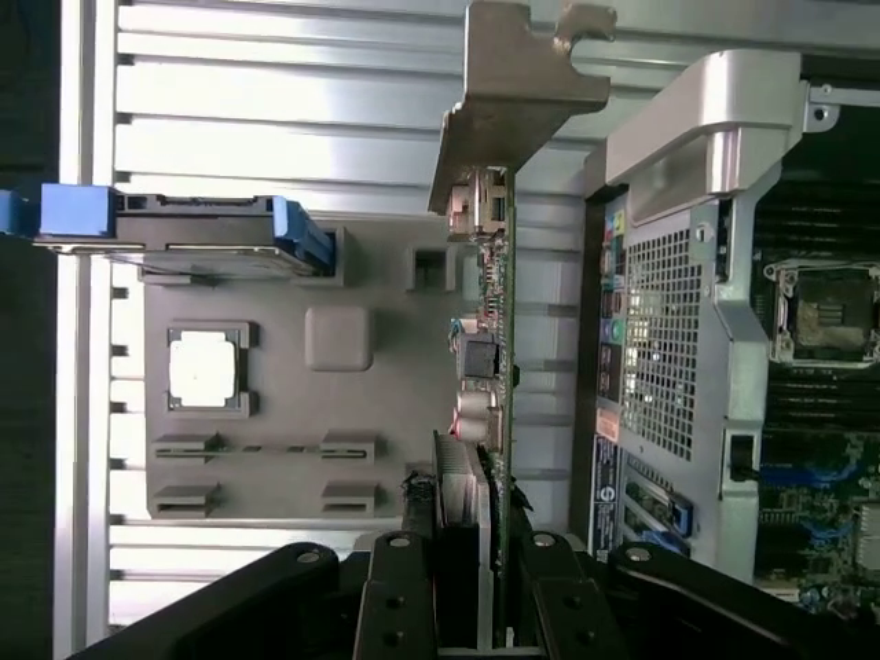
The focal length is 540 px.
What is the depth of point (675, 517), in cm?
25.8
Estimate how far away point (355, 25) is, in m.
0.374
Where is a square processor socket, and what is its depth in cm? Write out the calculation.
Location: (827, 299)
Edges: (822, 261), (822, 366)
Size in pixels = 366 - 261 = 105 px
Actual size ≈ 7.3 cm
Depth = focal length · actual size / size in pixels = 540 · 7.3 / 105 = 37.5 cm
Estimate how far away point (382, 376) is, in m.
0.379
